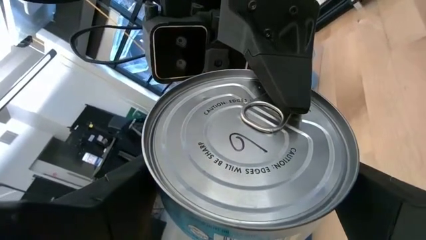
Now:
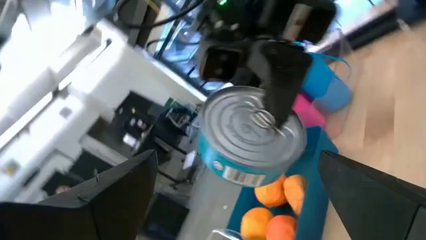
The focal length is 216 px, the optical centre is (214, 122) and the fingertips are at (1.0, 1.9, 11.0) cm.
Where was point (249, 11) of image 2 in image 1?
out of view
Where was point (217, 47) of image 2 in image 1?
[167, 25]
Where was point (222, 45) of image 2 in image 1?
[175, 21]
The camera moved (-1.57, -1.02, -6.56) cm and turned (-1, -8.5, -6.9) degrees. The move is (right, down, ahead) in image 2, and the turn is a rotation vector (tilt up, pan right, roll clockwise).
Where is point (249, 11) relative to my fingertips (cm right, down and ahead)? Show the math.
Same point in image 1: out of view, so can't triangulate
Estimated depth: about 20.8 cm
Right of the camera = (x - centre x) * depth / focal length = (249 - 214) * 20.8 / 216 = 3.4 cm
Down from the camera = (y - centre y) * depth / focal length = (11 - 122) * 20.8 / 216 = -10.7 cm
Offset = (right, down, depth) - fingertips = (3.4, -10.7, 20.8) - (1.0, 1.9, 11.0) = (2.4, -12.6, 9.8) cm
Between the fingers? no
